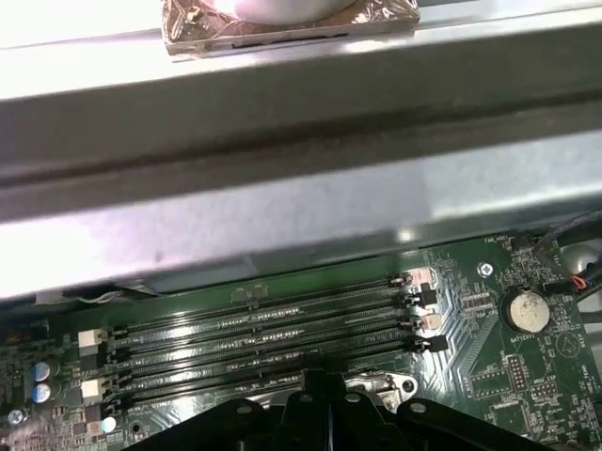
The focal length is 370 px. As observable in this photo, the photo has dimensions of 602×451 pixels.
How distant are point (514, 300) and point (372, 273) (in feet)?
0.234

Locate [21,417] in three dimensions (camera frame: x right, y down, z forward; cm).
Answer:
(-12.6, 8.4, 16.6)

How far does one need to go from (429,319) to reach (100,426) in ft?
0.514

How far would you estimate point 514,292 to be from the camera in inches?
7.29

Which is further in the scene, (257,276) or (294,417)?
(257,276)

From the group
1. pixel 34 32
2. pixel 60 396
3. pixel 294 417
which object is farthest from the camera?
pixel 34 32

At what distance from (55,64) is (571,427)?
0.347m

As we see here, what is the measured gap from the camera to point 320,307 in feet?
0.594

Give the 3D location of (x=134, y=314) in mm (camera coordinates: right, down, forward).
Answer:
(-80, 40, 177)

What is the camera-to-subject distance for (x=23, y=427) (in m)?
0.166

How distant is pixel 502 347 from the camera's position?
0.184 m

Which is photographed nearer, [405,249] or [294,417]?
[294,417]

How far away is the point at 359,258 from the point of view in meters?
0.186

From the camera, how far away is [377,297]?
0.598 ft

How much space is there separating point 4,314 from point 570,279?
25.1 centimetres

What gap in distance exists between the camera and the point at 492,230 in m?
0.185

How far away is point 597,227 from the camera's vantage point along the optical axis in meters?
0.214

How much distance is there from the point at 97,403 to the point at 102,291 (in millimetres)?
46

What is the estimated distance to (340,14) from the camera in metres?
0.231

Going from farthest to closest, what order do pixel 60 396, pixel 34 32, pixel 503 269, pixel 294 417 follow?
pixel 34 32
pixel 503 269
pixel 60 396
pixel 294 417

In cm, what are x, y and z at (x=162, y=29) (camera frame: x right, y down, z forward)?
(-8.5, -12.3, 22.5)

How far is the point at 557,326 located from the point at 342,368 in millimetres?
113

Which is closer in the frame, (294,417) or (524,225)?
(294,417)
